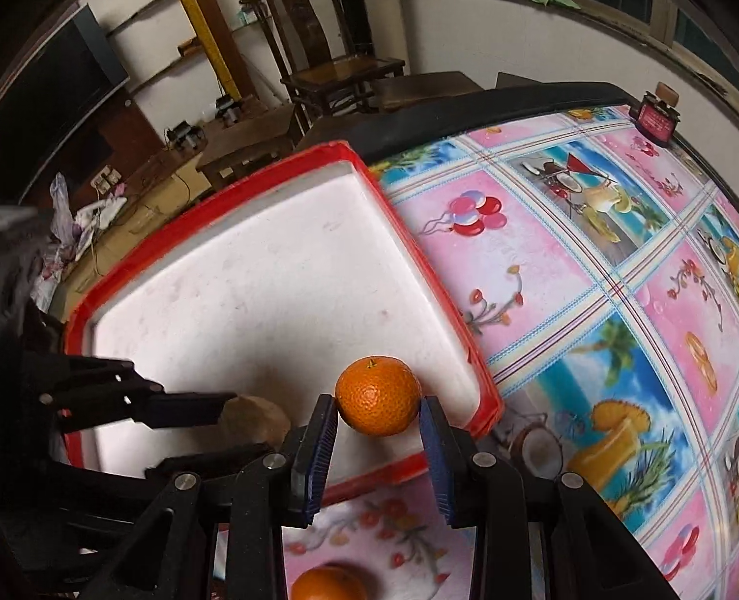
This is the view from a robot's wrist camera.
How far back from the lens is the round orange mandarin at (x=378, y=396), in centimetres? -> Depth: 11.1cm.
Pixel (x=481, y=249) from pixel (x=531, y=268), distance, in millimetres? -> Somewhere around 34mm.
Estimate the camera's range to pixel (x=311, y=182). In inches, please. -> It's about 8.5in away.
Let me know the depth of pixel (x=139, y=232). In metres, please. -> It's roughly 1.297m from the lens.
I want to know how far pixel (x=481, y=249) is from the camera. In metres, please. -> About 0.181m from the camera.
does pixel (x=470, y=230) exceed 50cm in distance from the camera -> Nope
